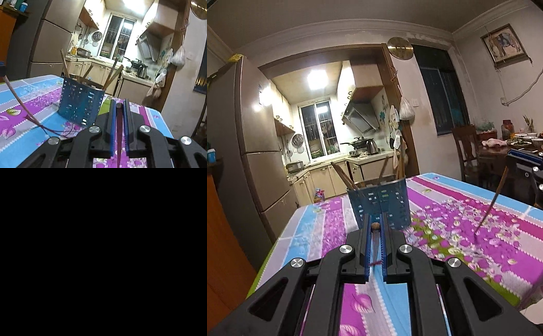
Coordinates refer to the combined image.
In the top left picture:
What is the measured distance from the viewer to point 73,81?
0.409 m

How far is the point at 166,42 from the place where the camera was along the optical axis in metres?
1.978

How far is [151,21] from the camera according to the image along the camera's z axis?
1830 millimetres

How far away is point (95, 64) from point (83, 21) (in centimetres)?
114.2

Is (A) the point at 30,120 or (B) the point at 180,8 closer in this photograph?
(A) the point at 30,120

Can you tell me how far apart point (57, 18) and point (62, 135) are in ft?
3.399

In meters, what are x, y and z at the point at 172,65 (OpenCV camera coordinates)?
(0.874, -0.229, 1.493)

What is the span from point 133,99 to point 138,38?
1800mm

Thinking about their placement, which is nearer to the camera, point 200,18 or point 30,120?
point 30,120

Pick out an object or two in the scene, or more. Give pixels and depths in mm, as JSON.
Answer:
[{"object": "blue perforated utensil holder", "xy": [80, 102], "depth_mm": 405}]

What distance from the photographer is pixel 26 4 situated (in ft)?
2.652

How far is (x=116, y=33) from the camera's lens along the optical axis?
11.952 ft

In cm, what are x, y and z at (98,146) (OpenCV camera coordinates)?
(-0.3, 3.5, 6.9)

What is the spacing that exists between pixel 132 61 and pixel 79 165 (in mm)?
2637

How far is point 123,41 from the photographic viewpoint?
3.669 m

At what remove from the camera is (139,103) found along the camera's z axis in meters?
1.871

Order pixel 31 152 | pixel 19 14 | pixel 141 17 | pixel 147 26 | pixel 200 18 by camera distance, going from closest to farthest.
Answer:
pixel 31 152
pixel 19 14
pixel 200 18
pixel 147 26
pixel 141 17

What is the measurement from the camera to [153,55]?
2335 mm
